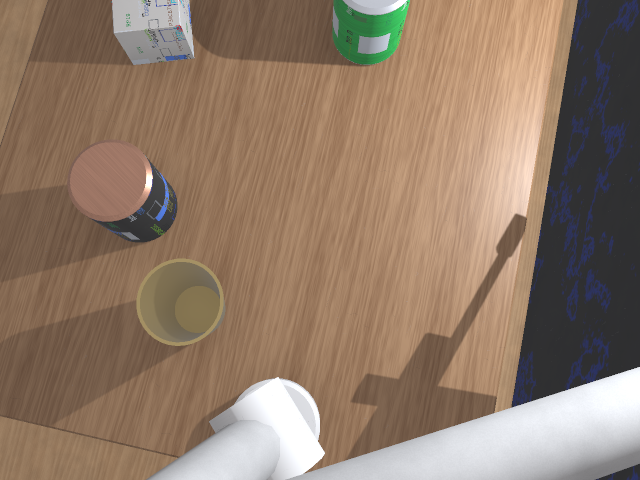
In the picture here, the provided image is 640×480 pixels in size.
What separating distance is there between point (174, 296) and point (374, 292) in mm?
199

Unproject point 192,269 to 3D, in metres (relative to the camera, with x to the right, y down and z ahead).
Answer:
(-0.116, 0.027, 0.583)

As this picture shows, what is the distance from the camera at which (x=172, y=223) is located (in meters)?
0.653

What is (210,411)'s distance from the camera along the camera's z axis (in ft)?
2.050

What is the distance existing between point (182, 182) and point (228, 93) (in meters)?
0.108

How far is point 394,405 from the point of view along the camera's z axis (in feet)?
2.054

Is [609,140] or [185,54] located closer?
[185,54]

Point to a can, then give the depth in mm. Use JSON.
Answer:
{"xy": [122, 191], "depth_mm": 552}

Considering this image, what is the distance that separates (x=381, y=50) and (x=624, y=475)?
1.945 feet

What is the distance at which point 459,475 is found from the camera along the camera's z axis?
0.325 m

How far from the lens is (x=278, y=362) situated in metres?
0.634

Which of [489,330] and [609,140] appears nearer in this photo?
[489,330]

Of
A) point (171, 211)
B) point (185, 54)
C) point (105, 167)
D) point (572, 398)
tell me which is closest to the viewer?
point (572, 398)

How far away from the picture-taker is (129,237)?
24.53 inches

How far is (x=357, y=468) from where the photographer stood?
1.079 feet

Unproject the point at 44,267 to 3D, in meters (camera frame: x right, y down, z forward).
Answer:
(-0.279, 0.028, 0.651)

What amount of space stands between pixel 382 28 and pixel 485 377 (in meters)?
0.353

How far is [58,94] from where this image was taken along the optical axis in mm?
685
